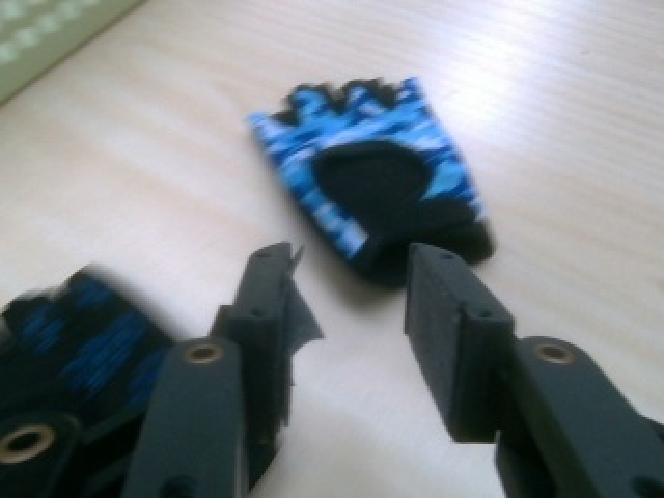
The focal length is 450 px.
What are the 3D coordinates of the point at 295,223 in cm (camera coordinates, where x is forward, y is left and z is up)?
(20.4, 1.7, 1.2)

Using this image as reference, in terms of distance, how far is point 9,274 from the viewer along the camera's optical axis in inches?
7.13

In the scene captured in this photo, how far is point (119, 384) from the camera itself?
140 mm

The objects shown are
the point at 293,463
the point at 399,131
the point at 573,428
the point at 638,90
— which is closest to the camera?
the point at 573,428

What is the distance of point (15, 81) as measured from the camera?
0.233 metres

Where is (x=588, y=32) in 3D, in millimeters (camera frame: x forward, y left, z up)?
(299, -166, 141)

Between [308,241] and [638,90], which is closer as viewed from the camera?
[308,241]

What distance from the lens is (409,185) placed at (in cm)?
20.2

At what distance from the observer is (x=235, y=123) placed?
0.774 ft

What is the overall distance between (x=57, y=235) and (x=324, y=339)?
127mm

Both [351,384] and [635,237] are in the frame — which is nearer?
[351,384]

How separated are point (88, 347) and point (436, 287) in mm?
124

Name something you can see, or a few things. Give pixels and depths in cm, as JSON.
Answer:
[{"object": "darker glove", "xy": [25, 364], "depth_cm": 14.6}, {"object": "blue-patterned glove", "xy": [378, 185], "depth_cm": 20.1}]

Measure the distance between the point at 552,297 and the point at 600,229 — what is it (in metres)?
0.048

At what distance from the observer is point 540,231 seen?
0.690 feet

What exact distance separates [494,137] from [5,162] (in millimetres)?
248

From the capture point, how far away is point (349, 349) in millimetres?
174

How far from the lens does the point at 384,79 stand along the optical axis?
0.860 ft
